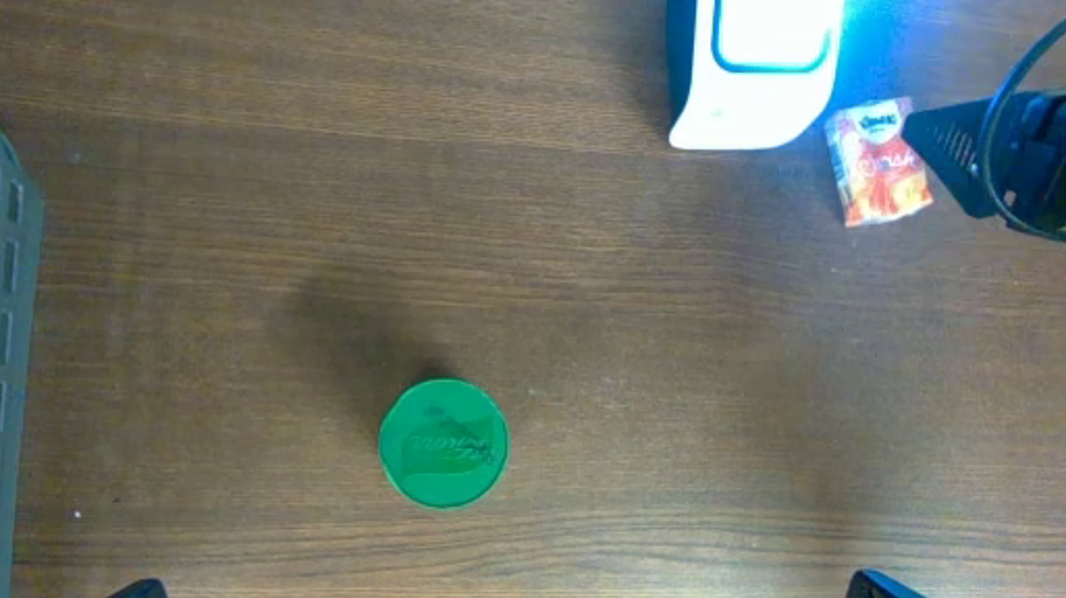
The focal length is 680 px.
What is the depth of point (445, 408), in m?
0.340
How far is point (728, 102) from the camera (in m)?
0.399
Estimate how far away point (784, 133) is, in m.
0.434
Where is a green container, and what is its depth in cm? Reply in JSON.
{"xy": [443, 445], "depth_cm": 34.0}
